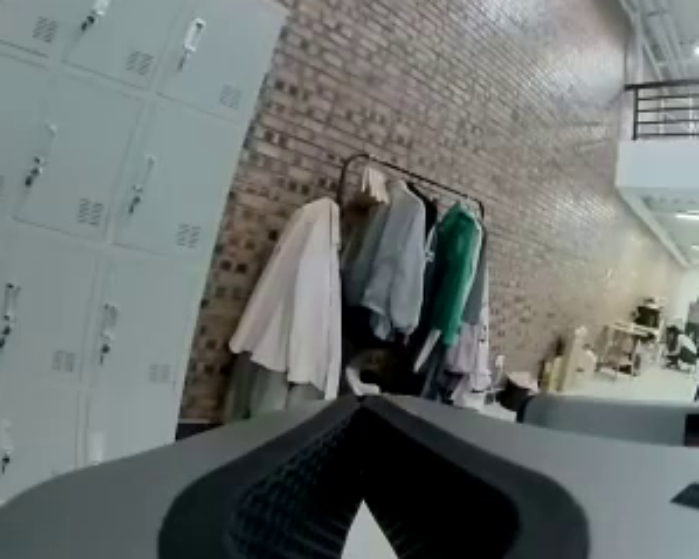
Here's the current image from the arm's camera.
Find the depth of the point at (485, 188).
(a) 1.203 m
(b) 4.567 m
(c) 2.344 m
c
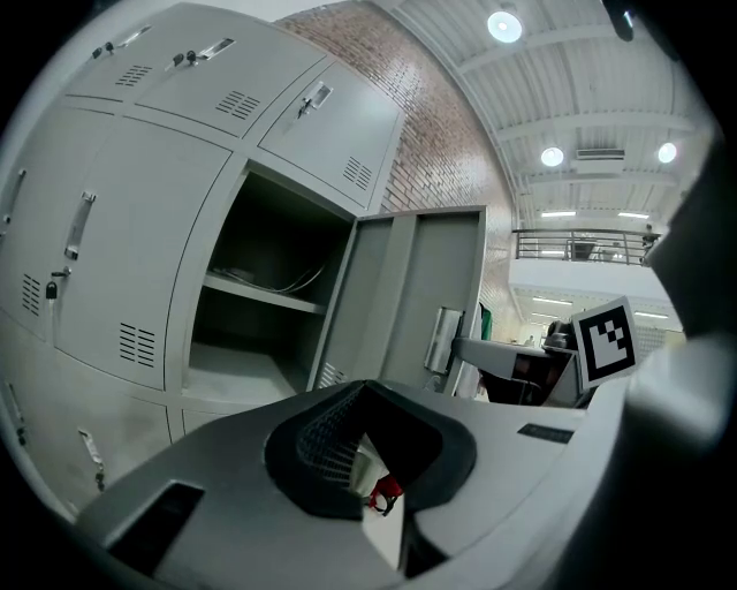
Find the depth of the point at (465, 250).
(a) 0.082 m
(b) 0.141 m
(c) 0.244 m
c
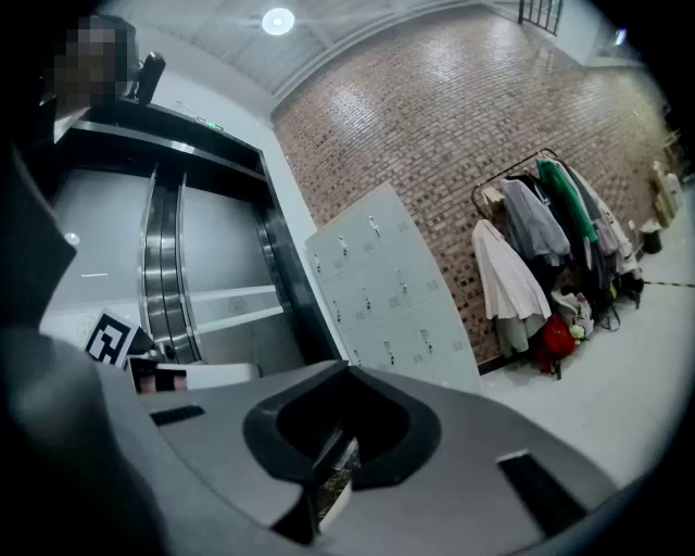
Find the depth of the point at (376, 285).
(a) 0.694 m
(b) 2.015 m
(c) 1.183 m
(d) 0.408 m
c
